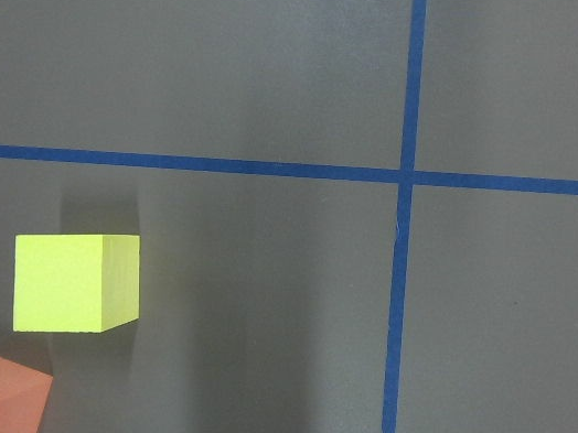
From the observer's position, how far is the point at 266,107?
1.254ft

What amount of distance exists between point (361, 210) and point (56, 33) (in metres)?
0.277

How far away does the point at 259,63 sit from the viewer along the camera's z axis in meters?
0.384

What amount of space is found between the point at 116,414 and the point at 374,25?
35.0cm

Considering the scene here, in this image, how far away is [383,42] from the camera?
1.230 feet

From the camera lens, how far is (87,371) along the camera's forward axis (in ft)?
1.276

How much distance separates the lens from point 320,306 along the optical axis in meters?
0.373

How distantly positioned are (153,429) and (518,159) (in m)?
0.333

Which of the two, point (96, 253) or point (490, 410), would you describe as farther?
point (490, 410)

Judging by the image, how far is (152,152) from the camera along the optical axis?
390 mm

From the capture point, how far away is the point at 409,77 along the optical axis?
1.221 feet

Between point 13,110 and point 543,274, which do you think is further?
point 13,110

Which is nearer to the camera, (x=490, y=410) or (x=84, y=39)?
(x=490, y=410)

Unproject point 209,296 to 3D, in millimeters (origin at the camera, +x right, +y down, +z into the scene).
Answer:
(-60, 60, 382)

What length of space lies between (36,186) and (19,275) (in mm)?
93

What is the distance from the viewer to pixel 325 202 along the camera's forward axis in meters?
0.375

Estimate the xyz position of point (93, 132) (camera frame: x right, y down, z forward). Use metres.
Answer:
(-0.152, -0.065, 0.396)

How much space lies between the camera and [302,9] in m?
0.382

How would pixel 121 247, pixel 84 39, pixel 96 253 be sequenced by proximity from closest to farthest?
pixel 96 253 < pixel 121 247 < pixel 84 39

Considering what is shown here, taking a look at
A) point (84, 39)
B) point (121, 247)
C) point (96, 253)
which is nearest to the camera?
point (96, 253)

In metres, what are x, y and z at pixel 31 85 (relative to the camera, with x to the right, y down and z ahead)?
(-0.204, -0.104, 0.402)

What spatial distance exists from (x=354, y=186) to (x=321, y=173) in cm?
2.6

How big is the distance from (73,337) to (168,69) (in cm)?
21.8
